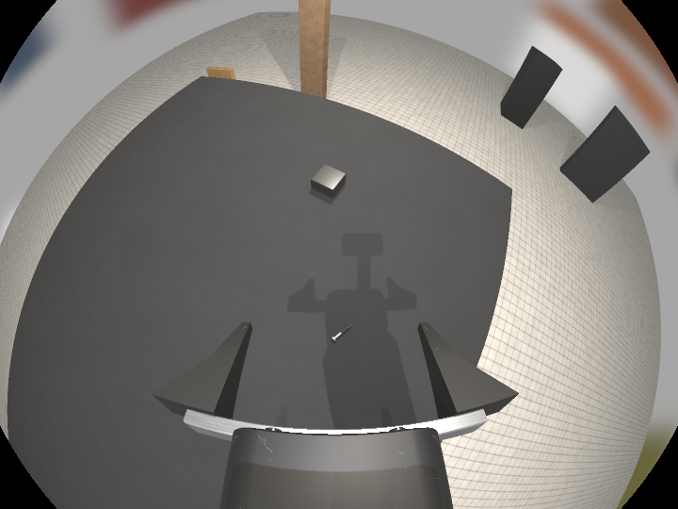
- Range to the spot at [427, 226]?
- 326 millimeters
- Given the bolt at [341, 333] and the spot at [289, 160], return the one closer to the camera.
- the bolt at [341, 333]
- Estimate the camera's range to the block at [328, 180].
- 321 millimeters
